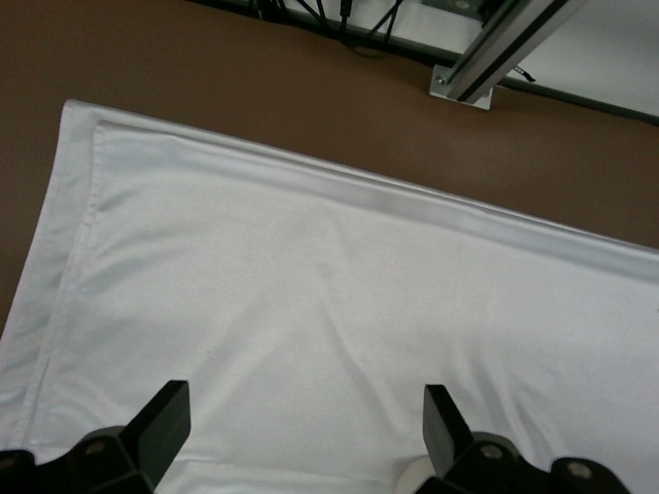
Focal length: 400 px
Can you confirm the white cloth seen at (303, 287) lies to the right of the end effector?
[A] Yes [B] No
[B]
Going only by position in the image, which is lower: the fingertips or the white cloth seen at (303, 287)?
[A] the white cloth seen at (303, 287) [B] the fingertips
[B]
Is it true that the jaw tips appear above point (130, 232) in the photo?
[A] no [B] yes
[A]
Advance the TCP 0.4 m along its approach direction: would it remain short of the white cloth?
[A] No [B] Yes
[A]
